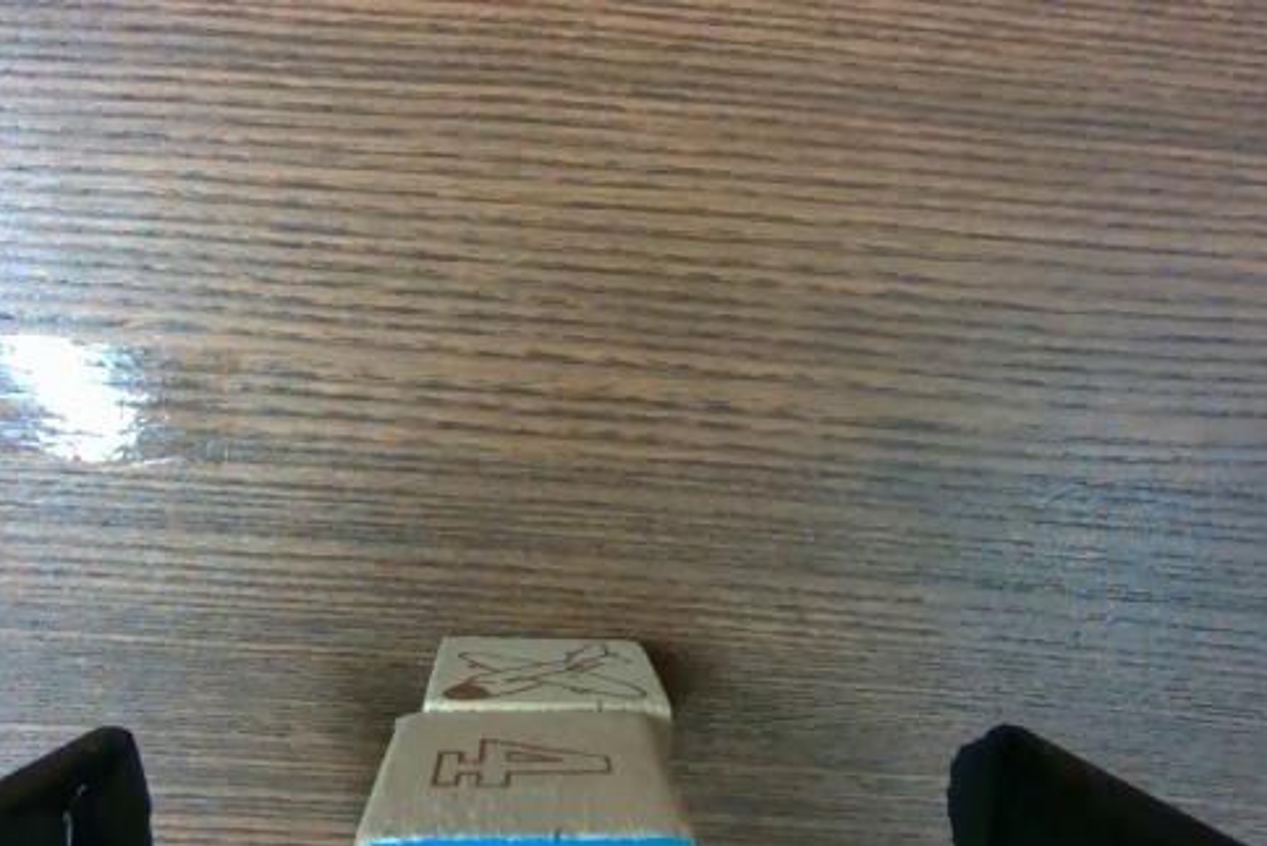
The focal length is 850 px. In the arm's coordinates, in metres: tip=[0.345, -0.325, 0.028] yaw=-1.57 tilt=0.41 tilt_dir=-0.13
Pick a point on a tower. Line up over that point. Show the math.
Tower: at (522, 818)
Going straight down, the gripper lands at: (556, 774)
Gap right in the picture ≈ -0.004 m
Gap up in the picture ≈ 0.002 m
Picture right, in the arm's axes = (cos(yaw), sin(yaw)) = (cos(-1.57), sin(-1.57)) = (0.001, -1.000)
Picture up, in the arm's axes = (-sin(yaw), cos(yaw)) = (1.000, 0.001)
Move = gap right · picture right + gap up · picture up = -0.004 · (0.001, -1.000) + 0.002 · (1.000, 0.001) = (0.002, 0.004) m
Goal = tip + move = (0.345, -0.325) + (0.002, 0.004) = (0.347, -0.321) m
Length of the move = √(0.002² + 0.004²) = 0.004 m
Lined up already (within 0.02 m)? 0.004 < 0.02, so yes
